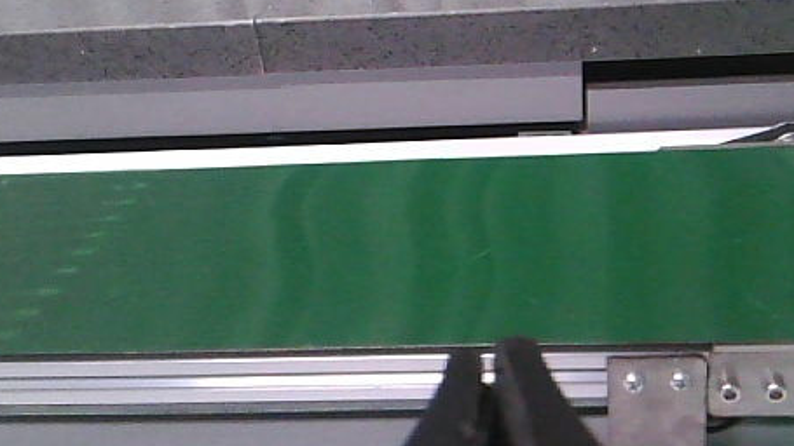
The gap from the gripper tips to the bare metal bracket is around nineteen centimetres.
